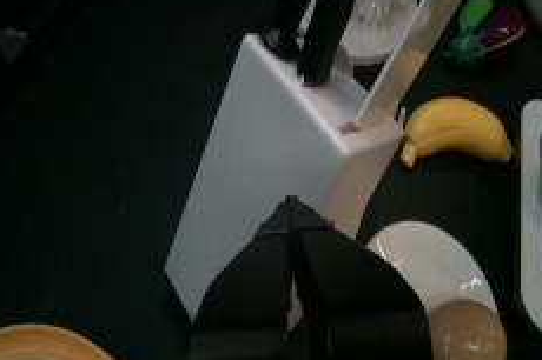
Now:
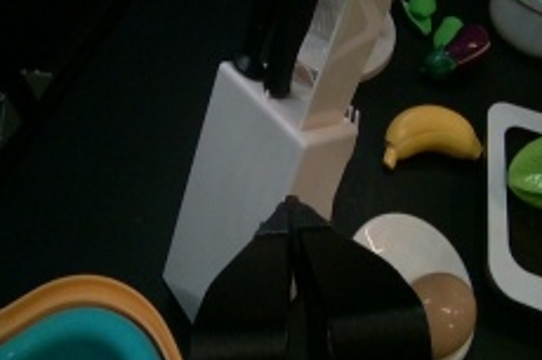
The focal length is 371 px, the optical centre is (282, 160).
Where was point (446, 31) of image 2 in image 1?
[474, 11]
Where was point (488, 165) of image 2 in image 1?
[522, 174]
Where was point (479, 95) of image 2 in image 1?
[509, 87]
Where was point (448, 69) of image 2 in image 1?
[476, 55]
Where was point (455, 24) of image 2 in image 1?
[485, 4]
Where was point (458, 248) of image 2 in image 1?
[481, 264]
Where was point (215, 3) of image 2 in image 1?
out of view
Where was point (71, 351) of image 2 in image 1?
out of view
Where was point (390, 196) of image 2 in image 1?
[406, 199]
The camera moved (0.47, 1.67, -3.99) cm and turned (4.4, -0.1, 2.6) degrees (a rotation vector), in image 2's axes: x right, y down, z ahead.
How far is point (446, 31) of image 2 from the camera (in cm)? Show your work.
Match in image 1: (474, 11)
Lens distortion: small, but non-square pixels can throw off triangulation
Depth ≈ 43.0 cm
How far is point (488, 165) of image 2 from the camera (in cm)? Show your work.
Match in image 1: (522, 174)
Lens distortion: small
Corrected for the turn = (522, 174) rotated by (-4.4, 0.1, -2.6) degrees = (525, 192)
Disparity in x = 525 − 488 = 37 px
Pixels from centre = 525 − 282 = 243 px
Depth = (focal length × move right − pixels from centre × move ahead) / disparity = (371 × 0.47 − 243 × (-3.99)) / 37 = (174.37 − (-969.57)) / 37 = 1143.94 / 37 = 30.9 cm
